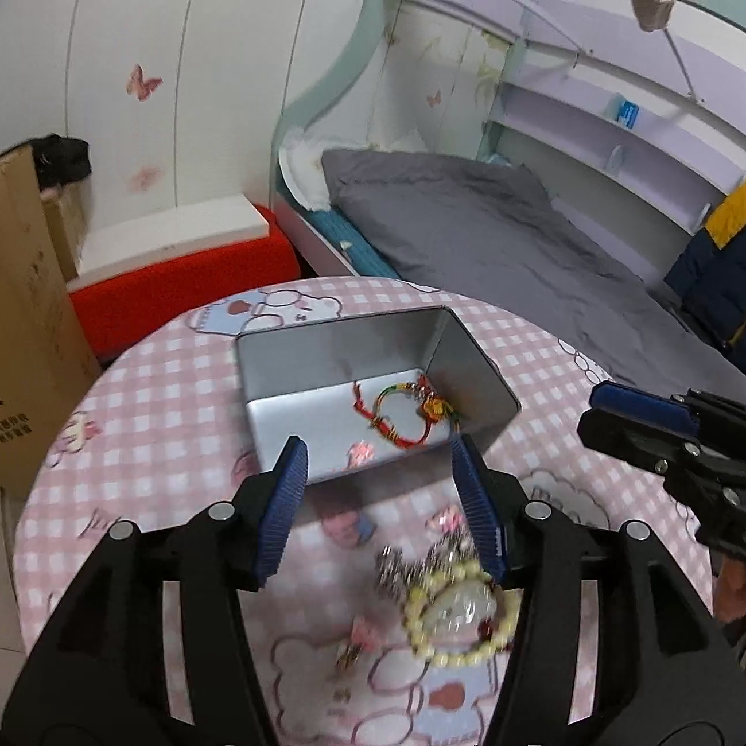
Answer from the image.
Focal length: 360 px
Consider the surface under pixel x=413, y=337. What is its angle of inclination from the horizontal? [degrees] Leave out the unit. 87
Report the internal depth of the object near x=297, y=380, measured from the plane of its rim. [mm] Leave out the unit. 63
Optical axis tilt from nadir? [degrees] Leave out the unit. 42
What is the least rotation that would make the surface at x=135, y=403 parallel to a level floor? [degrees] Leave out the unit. 0
